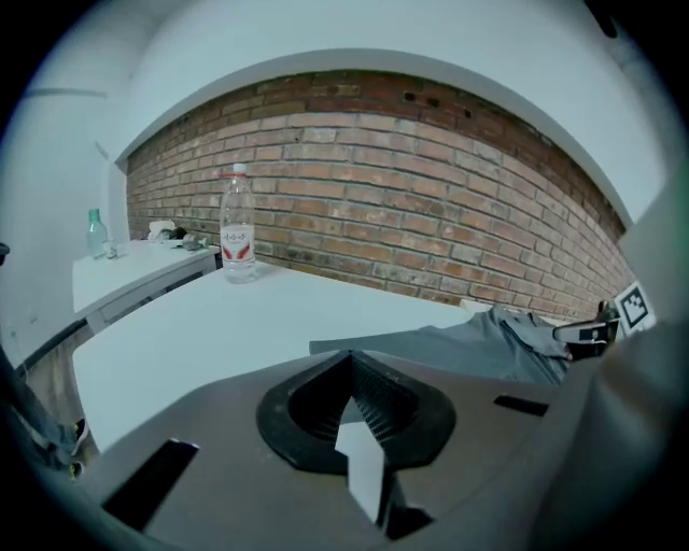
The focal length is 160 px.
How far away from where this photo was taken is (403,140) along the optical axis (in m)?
0.39

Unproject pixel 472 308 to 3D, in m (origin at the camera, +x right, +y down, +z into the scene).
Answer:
(0.393, 0.110, 0.437)

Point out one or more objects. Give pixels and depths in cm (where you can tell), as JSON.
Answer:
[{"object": "shirt", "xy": [462, 350], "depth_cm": 27.6}, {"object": "water bottle", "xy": [237, 237]}]

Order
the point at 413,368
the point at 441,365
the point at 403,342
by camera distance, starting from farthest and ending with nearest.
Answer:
the point at 403,342, the point at 441,365, the point at 413,368

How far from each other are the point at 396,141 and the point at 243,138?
0.56 meters

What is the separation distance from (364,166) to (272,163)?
12.50 inches

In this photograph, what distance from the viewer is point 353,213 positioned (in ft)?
1.62

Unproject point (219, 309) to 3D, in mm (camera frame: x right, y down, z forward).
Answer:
(-279, 77, 292)

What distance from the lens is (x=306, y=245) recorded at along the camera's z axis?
55.5 cm

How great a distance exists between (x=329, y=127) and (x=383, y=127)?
0.17m

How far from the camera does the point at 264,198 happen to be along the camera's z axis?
51.7 centimetres

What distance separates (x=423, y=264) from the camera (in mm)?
513

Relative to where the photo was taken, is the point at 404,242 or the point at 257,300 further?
the point at 404,242

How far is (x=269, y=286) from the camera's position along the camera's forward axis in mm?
414

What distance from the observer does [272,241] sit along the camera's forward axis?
0.57 m

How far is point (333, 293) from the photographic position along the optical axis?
1.438ft

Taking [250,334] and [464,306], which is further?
[464,306]

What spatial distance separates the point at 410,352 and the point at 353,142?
1.882 ft
